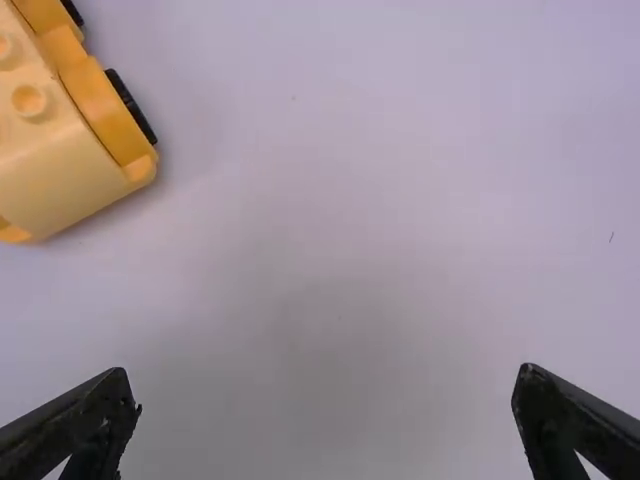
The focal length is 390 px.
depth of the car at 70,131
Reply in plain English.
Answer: Looking through the camera, the car at 70,131 is about 4.2 inches away.
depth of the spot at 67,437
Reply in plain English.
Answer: Looking through the camera, the spot at 67,437 is about 2.8 inches away.
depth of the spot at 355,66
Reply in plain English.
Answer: Looking through the camera, the spot at 355,66 is about 6.5 inches away.
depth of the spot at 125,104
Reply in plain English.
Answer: Looking through the camera, the spot at 125,104 is about 4.8 inches away.
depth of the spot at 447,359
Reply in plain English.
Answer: Looking through the camera, the spot at 447,359 is about 6.5 inches away.
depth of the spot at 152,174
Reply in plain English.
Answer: Looking through the camera, the spot at 152,174 is about 5.3 inches away.
